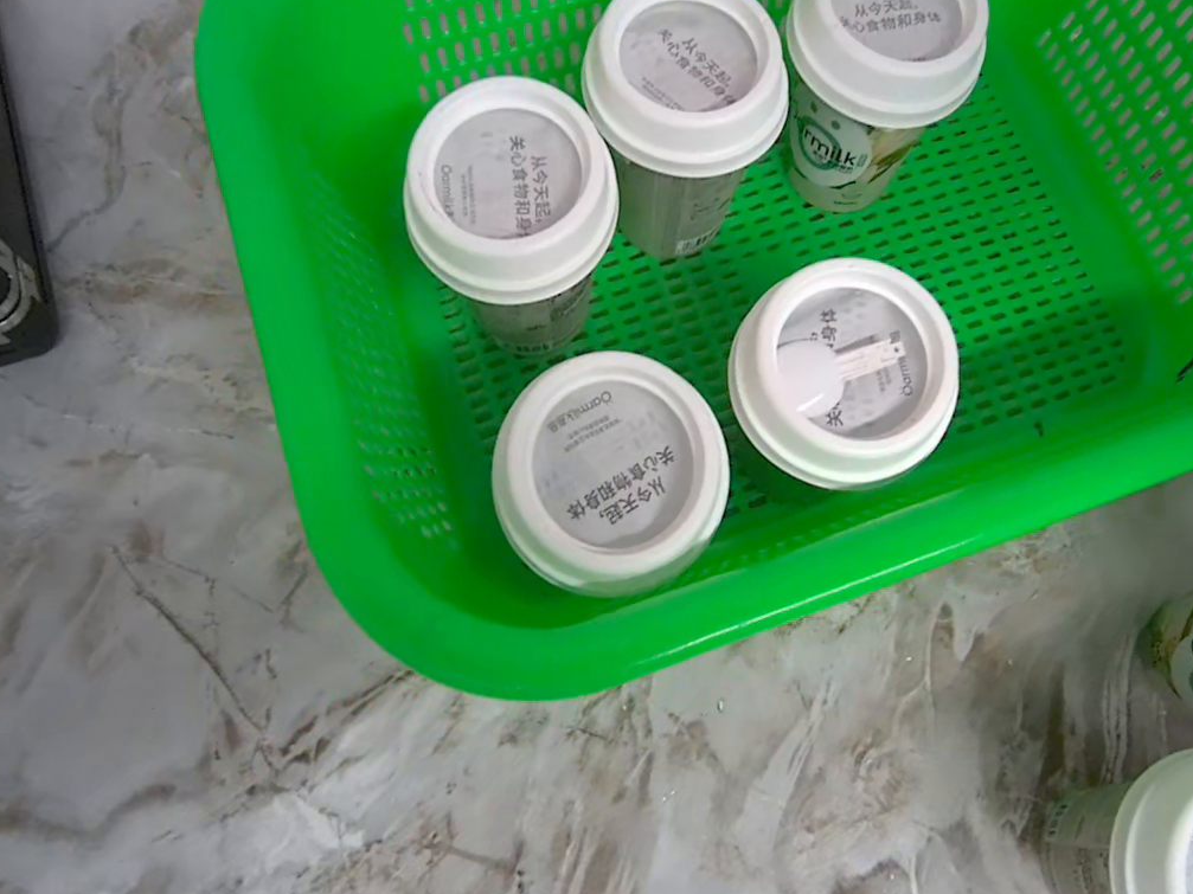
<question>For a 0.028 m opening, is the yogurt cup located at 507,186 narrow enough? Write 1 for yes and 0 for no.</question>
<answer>0</answer>
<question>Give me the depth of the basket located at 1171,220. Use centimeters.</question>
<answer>32.4 cm.</answer>
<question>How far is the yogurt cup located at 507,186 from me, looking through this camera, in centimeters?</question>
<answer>25.3 cm.</answer>
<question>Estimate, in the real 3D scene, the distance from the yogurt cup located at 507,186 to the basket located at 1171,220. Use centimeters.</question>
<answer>26.8 cm.</answer>
